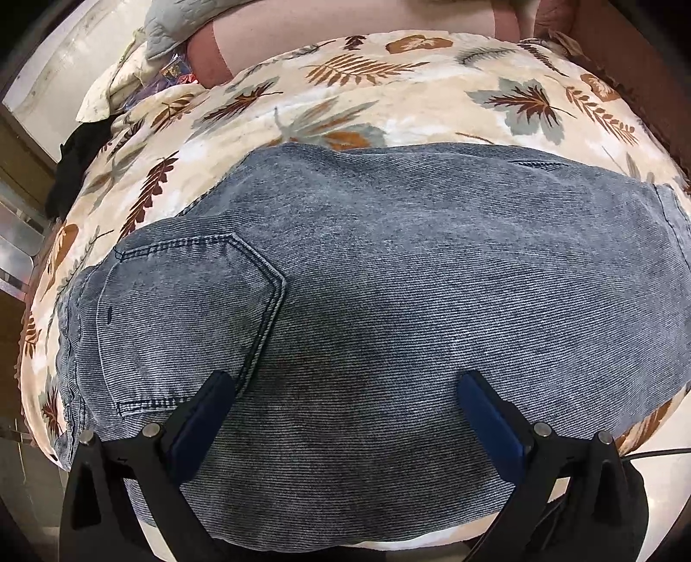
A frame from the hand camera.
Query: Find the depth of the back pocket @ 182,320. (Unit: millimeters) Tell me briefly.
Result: Looks like 125 mm.
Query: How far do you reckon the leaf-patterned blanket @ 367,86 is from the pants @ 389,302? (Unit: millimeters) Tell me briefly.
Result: Approximately 273 mm.
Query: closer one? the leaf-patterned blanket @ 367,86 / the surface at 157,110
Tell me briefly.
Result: The leaf-patterned blanket @ 367,86, I think.
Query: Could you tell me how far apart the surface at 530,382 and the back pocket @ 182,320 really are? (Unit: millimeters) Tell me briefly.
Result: That's roughly 180 mm.
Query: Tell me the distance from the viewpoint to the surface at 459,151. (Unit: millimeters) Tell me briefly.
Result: It's about 158 mm away.
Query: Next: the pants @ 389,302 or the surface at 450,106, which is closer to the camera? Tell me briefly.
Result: The pants @ 389,302, I think.
